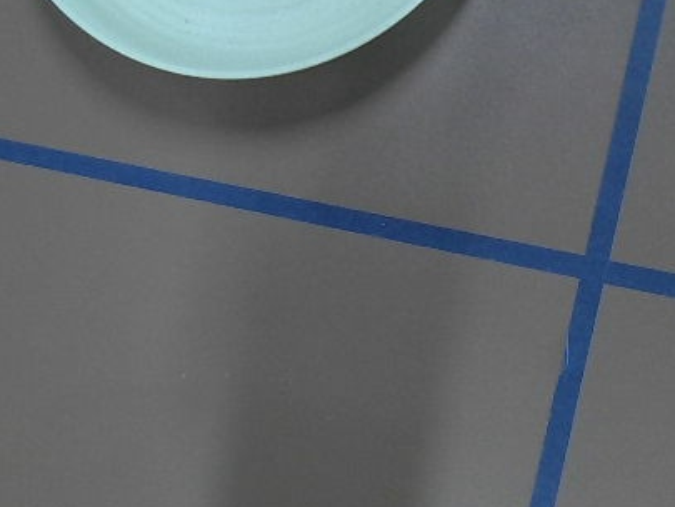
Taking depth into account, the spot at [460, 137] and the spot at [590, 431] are 0.14m apart.
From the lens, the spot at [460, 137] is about 0.34m away.
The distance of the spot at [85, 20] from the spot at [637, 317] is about 0.27m.
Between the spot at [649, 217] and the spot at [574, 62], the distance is 0.07m.
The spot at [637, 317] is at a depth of 0.32m.
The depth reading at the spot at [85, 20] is 0.34m.
